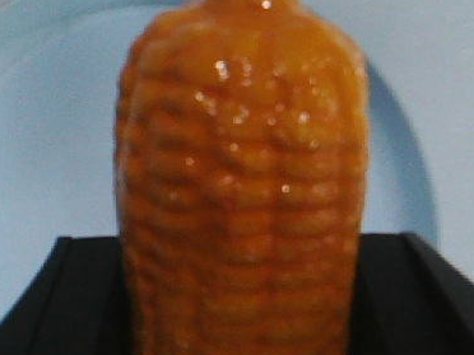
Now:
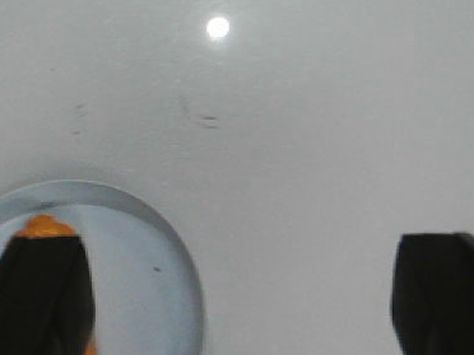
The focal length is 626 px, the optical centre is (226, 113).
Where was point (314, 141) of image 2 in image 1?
out of view
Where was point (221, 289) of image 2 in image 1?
[434, 203]
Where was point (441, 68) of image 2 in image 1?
out of view
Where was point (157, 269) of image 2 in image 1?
hidden
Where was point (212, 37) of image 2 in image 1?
out of view
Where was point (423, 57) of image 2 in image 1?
out of view
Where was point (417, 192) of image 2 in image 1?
out of view
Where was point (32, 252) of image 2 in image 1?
on the gripper
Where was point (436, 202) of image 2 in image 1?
out of view
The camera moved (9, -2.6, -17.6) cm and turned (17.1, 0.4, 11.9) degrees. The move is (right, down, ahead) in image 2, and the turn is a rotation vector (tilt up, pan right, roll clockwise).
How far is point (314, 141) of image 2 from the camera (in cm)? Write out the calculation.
Same point in image 1: out of view, so can't triangulate
Estimated depth ≈ 42.0 cm
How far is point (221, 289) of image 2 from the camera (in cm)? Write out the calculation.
Same point in image 1: (434, 203)
Lens distortion: small
With the camera's turn undone = (434, 203) rotated by (-17.1, -0.4, -11.9) degrees = (482, 356)
Shift in x = 482 - 221 = 261 px
Pixels from centre = 482 - 226 = 256 px
Depth = (focal length * move right - pixels from centre * move ahead) / shift = (626 * 9 - 256 * (-17.6)) / 261 = (5634 - (-4505.6)) / 261 = 10139.6 / 261 = 38.8 cm
